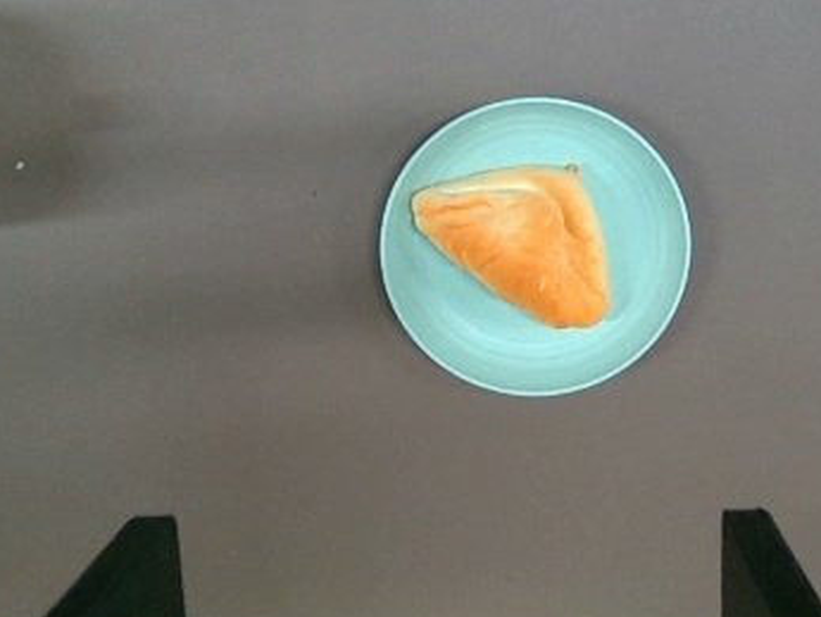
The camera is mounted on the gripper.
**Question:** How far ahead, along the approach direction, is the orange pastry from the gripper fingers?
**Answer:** ~41.4cm

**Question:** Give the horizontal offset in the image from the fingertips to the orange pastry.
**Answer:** right 0.9cm

